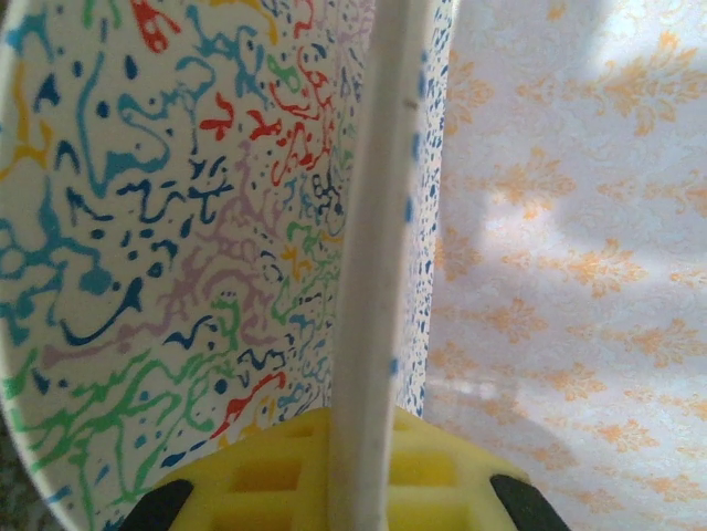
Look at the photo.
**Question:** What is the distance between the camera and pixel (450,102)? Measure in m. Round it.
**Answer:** approximately 0.31 meters

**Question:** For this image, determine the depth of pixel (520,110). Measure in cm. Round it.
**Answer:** approximately 30 centimeters

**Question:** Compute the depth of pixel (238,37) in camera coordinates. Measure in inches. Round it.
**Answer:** approximately 5 inches

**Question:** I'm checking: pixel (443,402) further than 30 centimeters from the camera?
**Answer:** yes

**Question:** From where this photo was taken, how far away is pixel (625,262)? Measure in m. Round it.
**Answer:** approximately 0.34 meters

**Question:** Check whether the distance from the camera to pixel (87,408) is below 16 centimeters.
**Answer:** yes

